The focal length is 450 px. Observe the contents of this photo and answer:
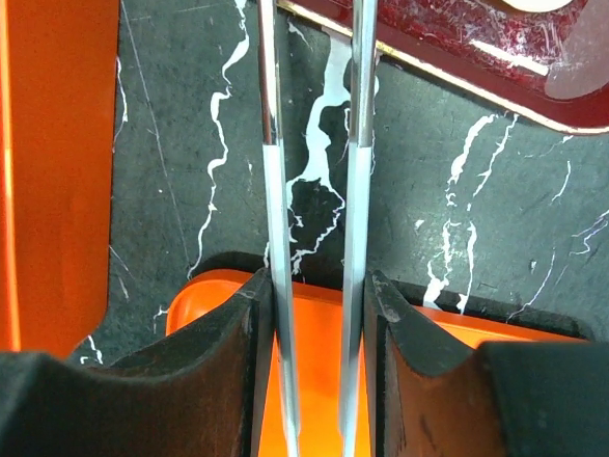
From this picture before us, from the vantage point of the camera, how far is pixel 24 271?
0.457 feet

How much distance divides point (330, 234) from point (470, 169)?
0.058m

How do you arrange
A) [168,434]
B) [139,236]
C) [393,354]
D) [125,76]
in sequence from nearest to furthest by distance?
[168,434]
[393,354]
[125,76]
[139,236]

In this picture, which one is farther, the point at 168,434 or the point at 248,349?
the point at 248,349

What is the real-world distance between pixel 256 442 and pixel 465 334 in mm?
91

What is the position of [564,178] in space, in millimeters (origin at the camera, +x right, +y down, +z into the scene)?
(96, -18, 157)

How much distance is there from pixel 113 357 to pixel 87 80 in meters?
0.122

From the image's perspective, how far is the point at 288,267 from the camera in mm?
138

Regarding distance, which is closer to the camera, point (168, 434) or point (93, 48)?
point (168, 434)

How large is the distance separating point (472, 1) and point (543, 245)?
0.093 meters

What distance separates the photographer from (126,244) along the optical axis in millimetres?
188

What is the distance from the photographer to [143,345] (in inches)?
8.05

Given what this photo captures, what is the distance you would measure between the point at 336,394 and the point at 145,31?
6.35 inches

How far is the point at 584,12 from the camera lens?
0.136 metres

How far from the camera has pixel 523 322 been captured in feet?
0.587

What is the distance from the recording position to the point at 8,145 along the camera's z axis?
0.122m

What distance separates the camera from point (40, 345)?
6.19 inches

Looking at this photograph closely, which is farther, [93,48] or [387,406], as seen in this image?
[93,48]

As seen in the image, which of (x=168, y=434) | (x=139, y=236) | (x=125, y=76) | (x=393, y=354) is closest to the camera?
(x=168, y=434)

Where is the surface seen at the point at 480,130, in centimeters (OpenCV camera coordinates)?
(6.3, -3.5, 15.5)

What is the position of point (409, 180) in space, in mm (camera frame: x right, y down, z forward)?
(39, -18, 165)

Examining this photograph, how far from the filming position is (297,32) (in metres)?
0.152

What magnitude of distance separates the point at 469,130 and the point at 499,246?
4.7cm
